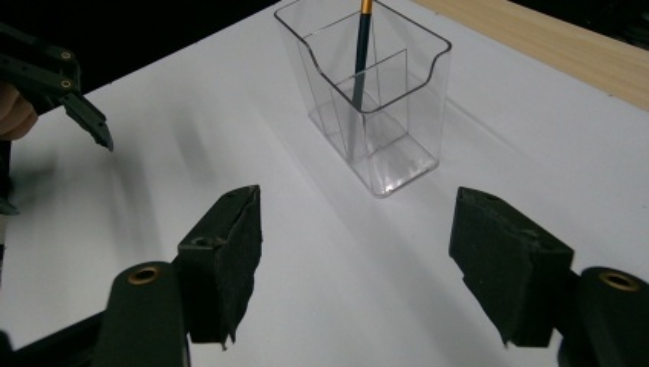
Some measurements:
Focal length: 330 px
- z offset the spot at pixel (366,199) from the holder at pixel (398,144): 39mm
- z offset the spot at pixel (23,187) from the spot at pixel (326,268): 123mm
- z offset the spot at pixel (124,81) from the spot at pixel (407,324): 242mm
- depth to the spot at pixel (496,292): 78mm
